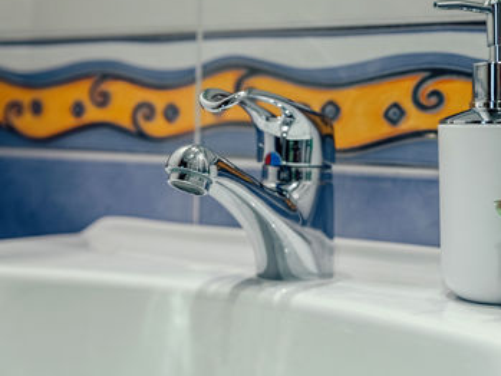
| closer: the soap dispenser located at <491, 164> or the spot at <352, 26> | soap dispenser located at <491, 164> |
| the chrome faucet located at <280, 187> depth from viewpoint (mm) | 764 |
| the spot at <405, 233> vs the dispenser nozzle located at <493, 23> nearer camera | dispenser nozzle located at <493, 23> |
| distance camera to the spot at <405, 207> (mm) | 810 |
